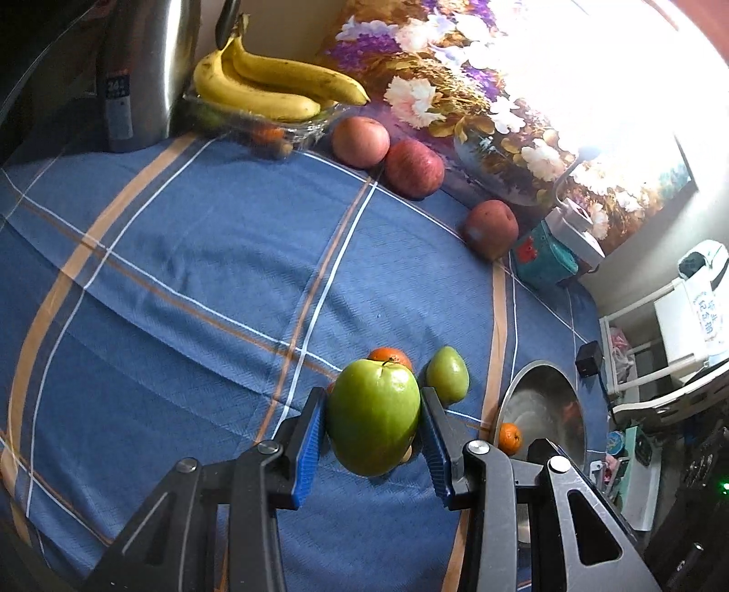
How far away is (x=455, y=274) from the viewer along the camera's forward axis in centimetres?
31.1

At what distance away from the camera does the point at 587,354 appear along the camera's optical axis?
1.250 feet

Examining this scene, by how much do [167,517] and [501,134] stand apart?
1.492 feet

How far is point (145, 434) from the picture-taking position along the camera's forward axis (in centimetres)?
13.6

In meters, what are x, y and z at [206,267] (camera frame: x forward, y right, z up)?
(0.197, -0.132, 0.043)

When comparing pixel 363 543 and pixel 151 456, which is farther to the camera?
pixel 363 543

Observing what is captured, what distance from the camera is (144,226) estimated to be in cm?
17.9

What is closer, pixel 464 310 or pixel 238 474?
pixel 238 474

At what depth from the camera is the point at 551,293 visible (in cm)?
42.4

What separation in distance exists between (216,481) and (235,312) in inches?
6.12

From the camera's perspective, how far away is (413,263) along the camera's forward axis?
0.291 meters

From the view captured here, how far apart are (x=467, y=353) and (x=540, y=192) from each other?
28.7 centimetres

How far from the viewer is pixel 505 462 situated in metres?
0.065

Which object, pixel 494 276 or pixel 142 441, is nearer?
pixel 142 441

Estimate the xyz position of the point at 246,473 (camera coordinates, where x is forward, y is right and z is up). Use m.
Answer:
(0.062, -0.033, -0.041)

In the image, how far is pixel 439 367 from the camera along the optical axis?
230mm

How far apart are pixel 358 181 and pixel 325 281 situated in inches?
5.85
